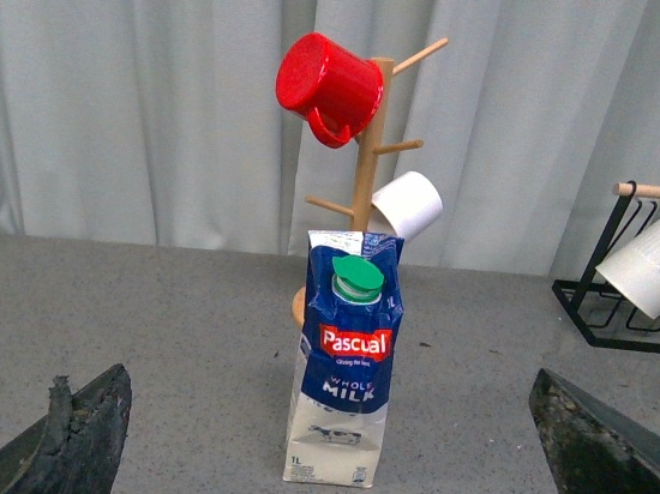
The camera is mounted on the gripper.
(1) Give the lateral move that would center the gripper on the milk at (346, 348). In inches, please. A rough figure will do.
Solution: 1 inch right
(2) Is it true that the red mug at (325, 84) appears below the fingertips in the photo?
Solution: No
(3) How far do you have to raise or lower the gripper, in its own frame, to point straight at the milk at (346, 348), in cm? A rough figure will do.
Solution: Down: 11 centimeters
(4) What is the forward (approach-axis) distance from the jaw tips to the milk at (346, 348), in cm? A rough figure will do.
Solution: About 16 centimeters
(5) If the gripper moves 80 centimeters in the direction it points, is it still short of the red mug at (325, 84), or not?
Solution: No
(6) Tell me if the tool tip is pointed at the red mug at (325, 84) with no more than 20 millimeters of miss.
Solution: No
